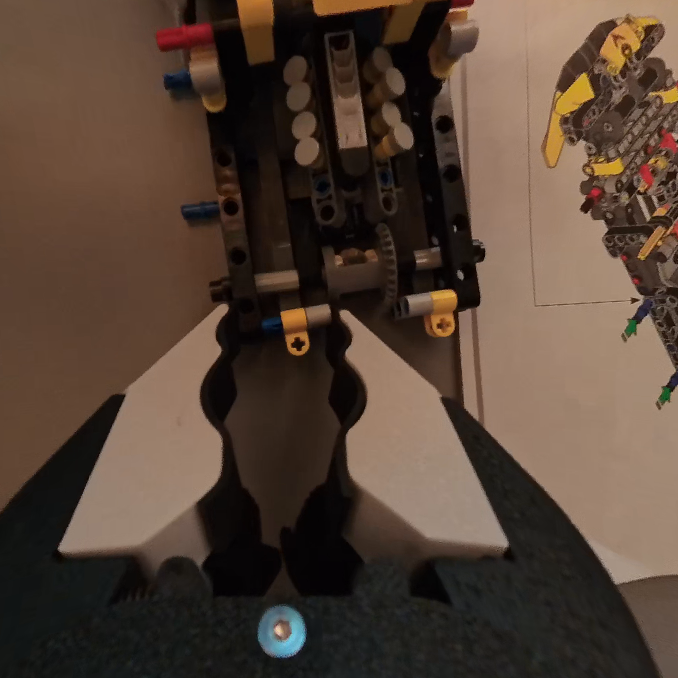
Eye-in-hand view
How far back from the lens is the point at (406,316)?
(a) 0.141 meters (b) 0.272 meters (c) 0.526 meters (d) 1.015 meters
(a)
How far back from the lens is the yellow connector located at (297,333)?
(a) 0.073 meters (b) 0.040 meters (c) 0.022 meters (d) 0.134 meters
(d)
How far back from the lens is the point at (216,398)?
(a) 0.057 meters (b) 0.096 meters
(b)
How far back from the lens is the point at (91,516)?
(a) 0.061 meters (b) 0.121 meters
(a)
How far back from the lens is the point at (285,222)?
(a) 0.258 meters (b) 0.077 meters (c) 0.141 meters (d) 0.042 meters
(c)
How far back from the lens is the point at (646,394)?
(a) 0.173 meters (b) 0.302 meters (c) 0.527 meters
(a)
